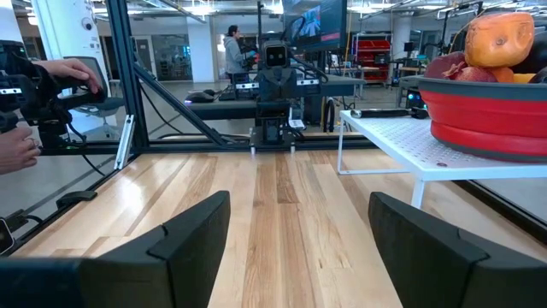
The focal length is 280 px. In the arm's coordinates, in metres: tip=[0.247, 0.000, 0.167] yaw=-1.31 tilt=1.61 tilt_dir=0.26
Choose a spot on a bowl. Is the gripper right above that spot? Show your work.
Bowl: pixel (489, 115)
Spot straight below the gripper: below the picture
Gap right in the picture ≈ 0.202 m
Gap up in the picture ≈ 0.174 m
Picture right, in the arm's axes = (cos(yaw), sin(yaw)) = (cos(-1.31), sin(-1.31)) = (0.258, -0.966)
Picture up, in the arm's axes = (-sin(yaw), cos(yaw)) = (0.966, 0.258)
Move = gap right × picture right + gap up × picture up = 0.202 × (0.258, -0.966) + 0.174 × (0.966, 0.258) = (0.220, -0.150) m
Target = tip + move = (0.247, 0.000) + (0.220, -0.150) = (0.467, -0.150) m
Length of the move = √(0.220² + (-0.150)²) = 0.266 m
Lined up (within 0.02 m)? 0.266 ≥ 0.02, so no
